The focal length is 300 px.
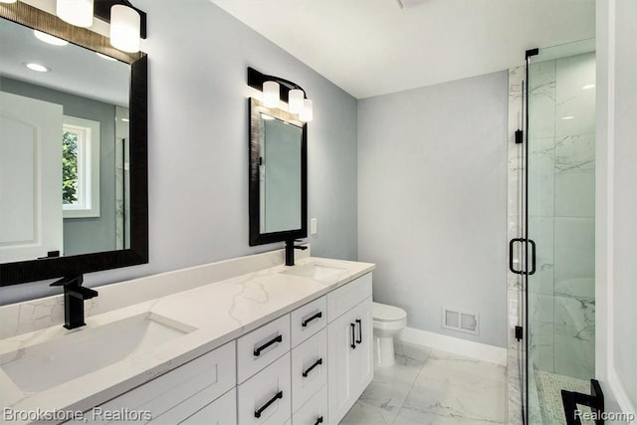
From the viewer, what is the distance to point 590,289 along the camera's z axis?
1.72m

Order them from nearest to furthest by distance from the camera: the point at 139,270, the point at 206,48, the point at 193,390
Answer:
1. the point at 193,390
2. the point at 139,270
3. the point at 206,48

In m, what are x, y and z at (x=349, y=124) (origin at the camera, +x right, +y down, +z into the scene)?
(0.31, -0.87, 2.92)

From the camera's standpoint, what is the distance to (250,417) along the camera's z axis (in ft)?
3.33

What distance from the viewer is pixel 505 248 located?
7.86 feet

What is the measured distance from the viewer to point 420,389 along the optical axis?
6.80 ft

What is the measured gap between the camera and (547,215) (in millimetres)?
1985

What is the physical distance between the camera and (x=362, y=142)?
9.93 ft

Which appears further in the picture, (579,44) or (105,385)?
(579,44)

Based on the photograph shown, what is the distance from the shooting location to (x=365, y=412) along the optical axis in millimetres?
1846

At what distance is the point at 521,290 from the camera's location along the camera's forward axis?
90.2 inches

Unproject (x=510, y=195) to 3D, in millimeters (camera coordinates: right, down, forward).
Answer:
(1527, -135, 2355)

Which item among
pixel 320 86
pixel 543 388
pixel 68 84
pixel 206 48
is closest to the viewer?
pixel 68 84

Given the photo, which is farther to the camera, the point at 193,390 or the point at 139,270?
the point at 139,270

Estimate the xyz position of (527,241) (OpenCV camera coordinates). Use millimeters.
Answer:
(1365, 189, 1935)

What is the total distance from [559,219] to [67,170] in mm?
2642

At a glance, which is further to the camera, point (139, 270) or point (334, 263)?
point (334, 263)

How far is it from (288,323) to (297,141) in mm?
1397

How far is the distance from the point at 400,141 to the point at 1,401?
2848mm

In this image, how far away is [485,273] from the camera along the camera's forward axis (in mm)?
2473

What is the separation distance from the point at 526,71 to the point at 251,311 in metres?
2.49

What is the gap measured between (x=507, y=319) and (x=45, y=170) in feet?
9.82

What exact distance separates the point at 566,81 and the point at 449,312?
1912mm
